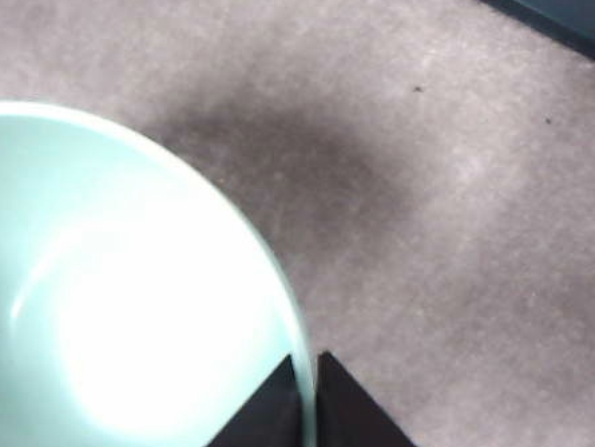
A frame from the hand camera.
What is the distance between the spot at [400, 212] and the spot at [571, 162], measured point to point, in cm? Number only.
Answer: 4.5
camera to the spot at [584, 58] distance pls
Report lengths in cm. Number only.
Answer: 15.4
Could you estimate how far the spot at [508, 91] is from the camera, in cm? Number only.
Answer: 15.7
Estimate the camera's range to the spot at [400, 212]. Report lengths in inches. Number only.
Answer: 6.4
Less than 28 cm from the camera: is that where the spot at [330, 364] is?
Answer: yes
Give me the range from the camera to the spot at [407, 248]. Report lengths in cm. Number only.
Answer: 16.1
